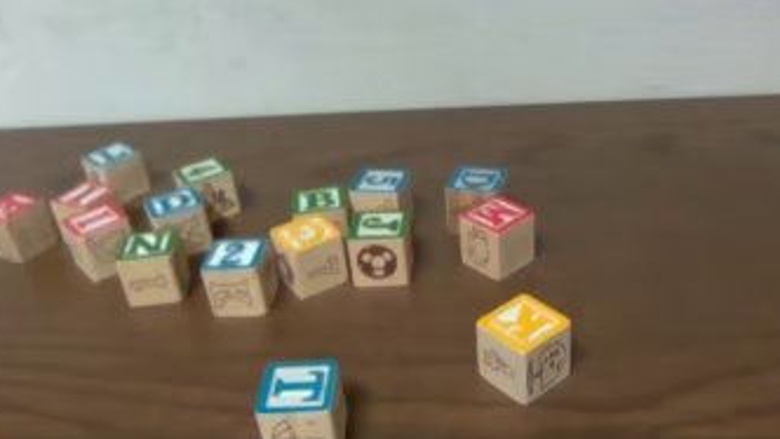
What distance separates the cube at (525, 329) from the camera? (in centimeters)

32.5 cm

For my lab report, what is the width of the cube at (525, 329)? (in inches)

1.7 in

